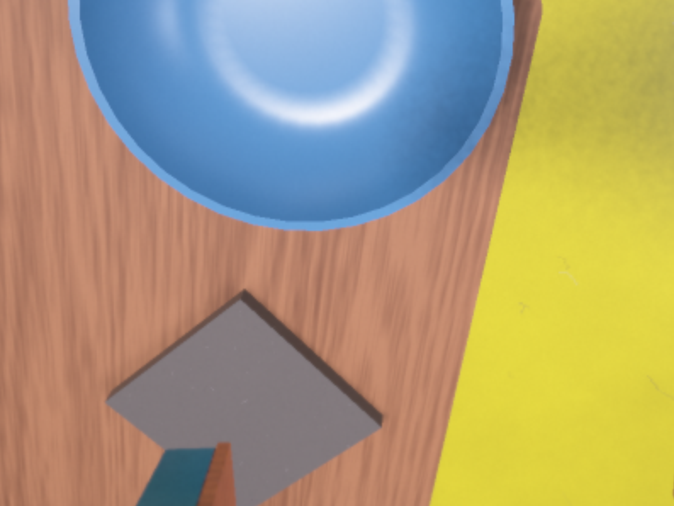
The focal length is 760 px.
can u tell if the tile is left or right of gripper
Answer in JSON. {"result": "left"}
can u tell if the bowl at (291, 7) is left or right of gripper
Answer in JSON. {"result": "left"}
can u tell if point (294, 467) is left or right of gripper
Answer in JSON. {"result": "left"}
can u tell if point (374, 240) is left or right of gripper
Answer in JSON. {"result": "left"}
